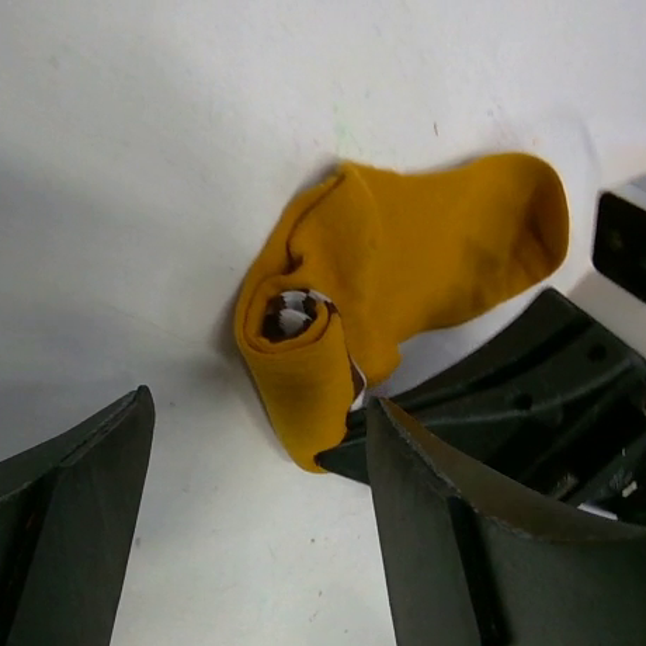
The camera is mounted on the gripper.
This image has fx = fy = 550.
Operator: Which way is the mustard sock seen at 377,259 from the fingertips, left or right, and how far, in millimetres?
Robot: 45 millimetres right
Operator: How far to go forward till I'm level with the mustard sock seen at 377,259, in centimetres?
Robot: Approx. 9 centimetres
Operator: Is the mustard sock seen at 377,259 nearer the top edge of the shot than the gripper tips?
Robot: Yes
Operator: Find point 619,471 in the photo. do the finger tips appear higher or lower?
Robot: Higher
